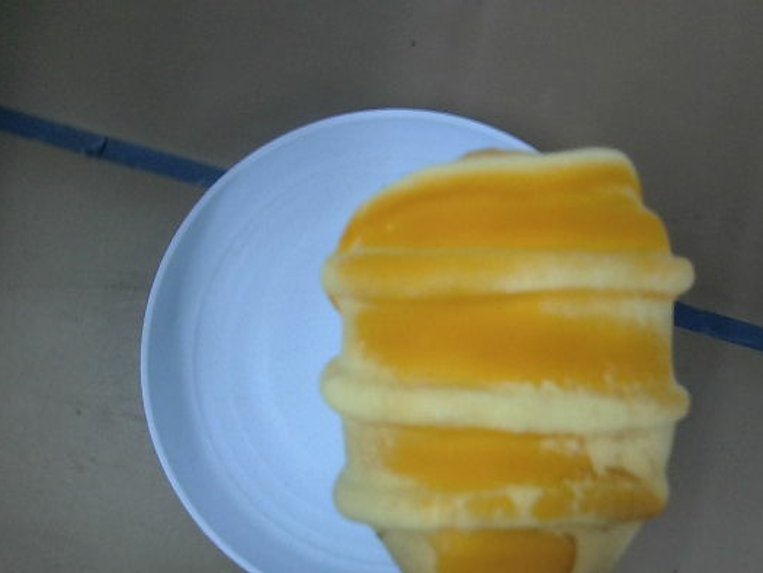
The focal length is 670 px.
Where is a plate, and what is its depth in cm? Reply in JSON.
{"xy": [240, 330], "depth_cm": 27.8}
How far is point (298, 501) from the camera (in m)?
0.28
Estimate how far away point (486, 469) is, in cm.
10.4
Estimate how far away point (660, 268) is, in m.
0.11
